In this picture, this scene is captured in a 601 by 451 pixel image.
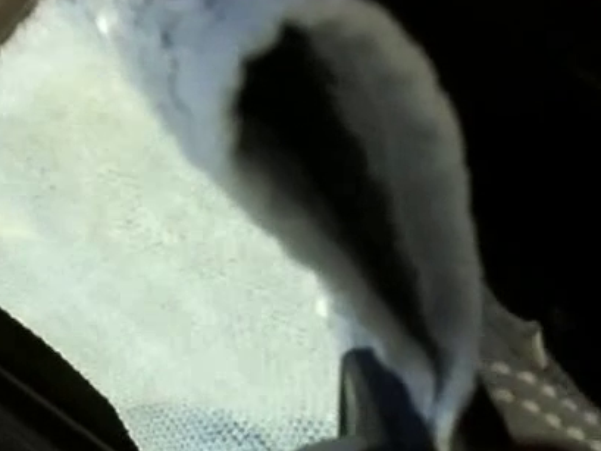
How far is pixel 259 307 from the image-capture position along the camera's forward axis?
0.329 m

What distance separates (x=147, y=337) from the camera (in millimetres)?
409

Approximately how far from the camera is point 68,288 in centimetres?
41.7

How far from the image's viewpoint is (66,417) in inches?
28.04

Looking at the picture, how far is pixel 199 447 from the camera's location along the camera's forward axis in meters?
0.469

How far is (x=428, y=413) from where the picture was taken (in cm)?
15.1

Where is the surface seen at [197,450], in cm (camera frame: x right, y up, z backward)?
(-4.6, -10.1, -47.4)

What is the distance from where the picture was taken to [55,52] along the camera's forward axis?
26.7 cm

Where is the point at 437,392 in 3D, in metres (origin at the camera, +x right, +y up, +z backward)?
(0.019, -0.024, -0.153)

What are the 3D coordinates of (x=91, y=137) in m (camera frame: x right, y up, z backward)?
(-0.059, 0.024, -0.301)

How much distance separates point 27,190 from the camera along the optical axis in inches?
14.17

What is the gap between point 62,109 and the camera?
295 millimetres
